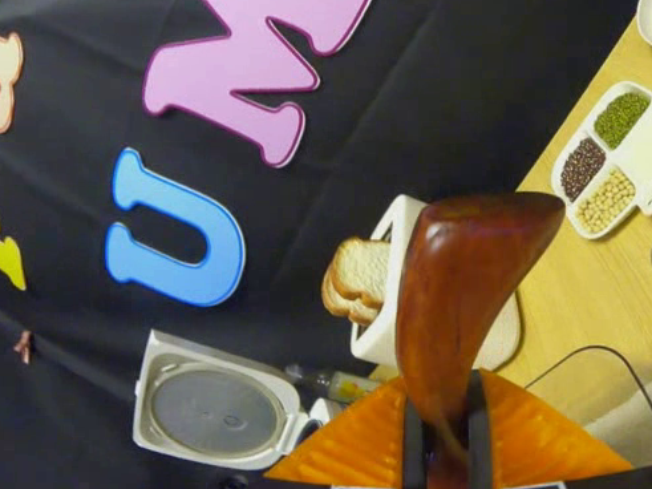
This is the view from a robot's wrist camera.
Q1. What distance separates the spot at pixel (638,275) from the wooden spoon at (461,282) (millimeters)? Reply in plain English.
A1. Roughly 294 mm in a straight line.

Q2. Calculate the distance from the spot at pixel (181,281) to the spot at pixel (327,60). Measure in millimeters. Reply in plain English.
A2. About 566 mm apart.

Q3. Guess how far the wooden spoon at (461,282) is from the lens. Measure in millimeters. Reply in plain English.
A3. Looks like 88 mm.

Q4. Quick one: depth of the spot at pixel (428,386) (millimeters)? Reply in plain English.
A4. I'd estimate 106 mm.

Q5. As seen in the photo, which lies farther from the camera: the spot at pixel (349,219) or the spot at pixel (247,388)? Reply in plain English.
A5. The spot at pixel (349,219) is deeper.

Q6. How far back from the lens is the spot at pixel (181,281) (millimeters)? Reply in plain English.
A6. Maybe 859 mm.

